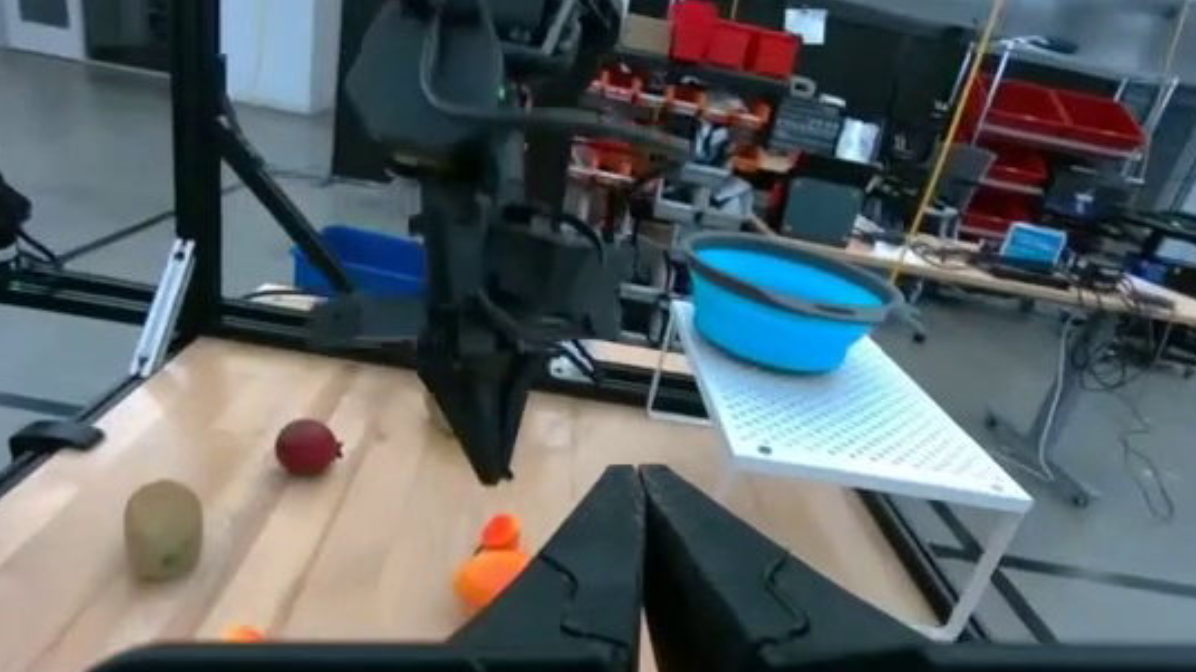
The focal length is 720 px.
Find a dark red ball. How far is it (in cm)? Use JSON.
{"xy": [309, 447], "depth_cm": 58.7}
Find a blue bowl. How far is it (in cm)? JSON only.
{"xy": [791, 306], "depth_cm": 56.1}
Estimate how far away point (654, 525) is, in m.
0.085
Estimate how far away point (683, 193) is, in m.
2.276
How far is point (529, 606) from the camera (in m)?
0.064
